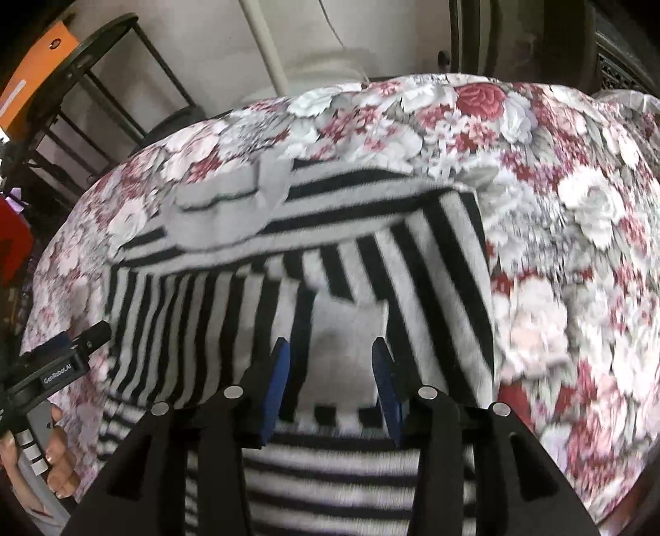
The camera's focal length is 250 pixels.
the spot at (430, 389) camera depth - 77 millimeters
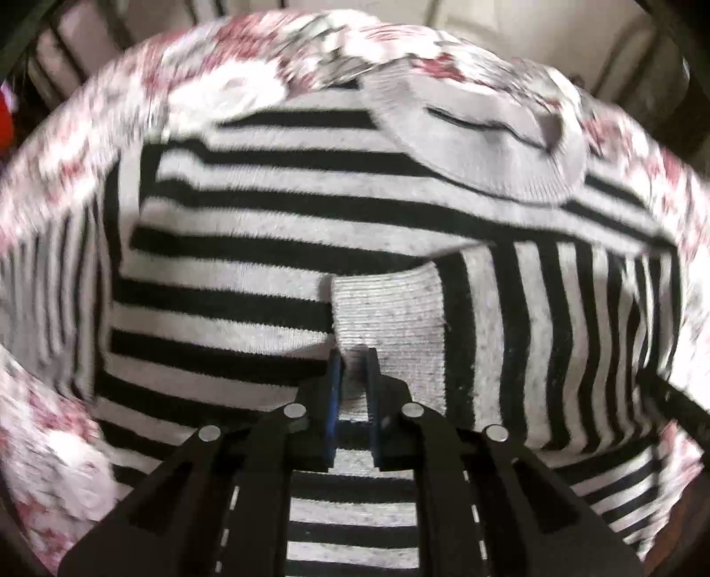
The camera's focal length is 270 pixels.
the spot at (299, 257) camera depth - 125 millimeters
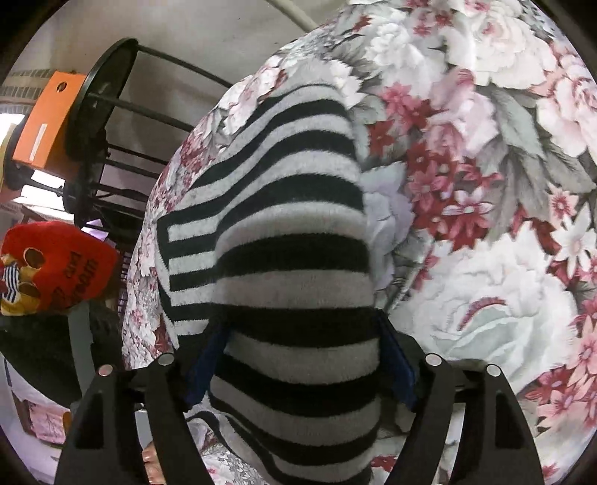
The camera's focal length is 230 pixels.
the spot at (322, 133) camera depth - 103 millimeters
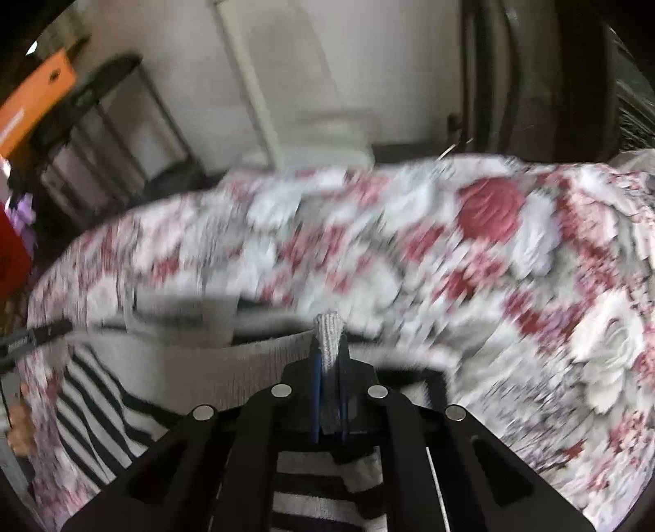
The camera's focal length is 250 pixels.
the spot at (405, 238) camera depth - 167 millimeters
